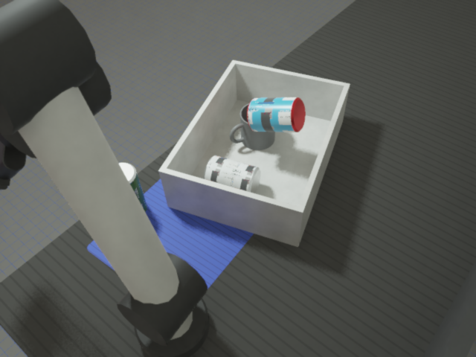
Please give distance of the can at pixel (276, 114) from the spot at (382, 347). Reply in plain English. 48.6 centimeters or so.
Let me know whether the can at pixel (276, 114) is farther from the camera than 50 centimeters. Yes.
distance camera the spot at (342, 230)
Reply in plain English. Roughly 92.9 centimeters.
Report the depth value at the spot at (462, 93). Reply in plain English. It's about 119.9 centimeters away.
